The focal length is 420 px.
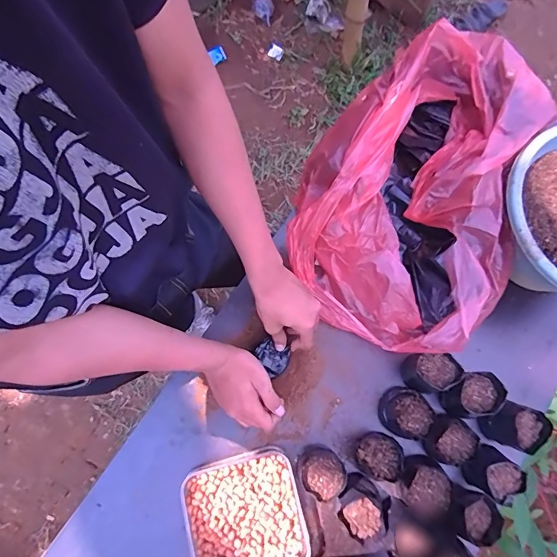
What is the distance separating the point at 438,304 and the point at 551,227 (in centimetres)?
19.6

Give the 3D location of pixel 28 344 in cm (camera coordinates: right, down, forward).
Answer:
(-19.9, 5.3, 33.0)

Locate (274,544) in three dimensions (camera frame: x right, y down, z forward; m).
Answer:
(-0.006, 0.357, 0.560)

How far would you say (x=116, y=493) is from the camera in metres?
0.587

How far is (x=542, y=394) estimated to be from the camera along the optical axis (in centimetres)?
63.8

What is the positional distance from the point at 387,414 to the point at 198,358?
10.99 inches

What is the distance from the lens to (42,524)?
1.266 m

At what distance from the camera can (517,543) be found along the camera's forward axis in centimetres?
98.4

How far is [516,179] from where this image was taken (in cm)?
55.8

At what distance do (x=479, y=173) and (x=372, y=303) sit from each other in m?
0.227

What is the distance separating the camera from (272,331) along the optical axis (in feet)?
1.821

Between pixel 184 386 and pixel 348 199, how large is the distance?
1.204 ft

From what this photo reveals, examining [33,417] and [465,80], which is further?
[33,417]

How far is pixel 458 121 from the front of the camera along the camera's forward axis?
632 millimetres

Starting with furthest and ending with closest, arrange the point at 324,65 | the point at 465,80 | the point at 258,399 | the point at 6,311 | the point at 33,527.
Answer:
the point at 324,65, the point at 33,527, the point at 465,80, the point at 258,399, the point at 6,311

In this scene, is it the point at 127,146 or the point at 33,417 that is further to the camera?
the point at 33,417

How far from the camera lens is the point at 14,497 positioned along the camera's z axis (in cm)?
128.1

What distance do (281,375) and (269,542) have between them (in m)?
0.219

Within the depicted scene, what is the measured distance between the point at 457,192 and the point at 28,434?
56.11 inches

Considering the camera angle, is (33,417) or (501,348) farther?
(33,417)

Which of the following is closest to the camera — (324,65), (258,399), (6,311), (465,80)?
(6,311)

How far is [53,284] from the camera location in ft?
1.044

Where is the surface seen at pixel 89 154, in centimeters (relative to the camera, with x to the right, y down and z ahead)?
(-13.0, -8.6, 28.7)
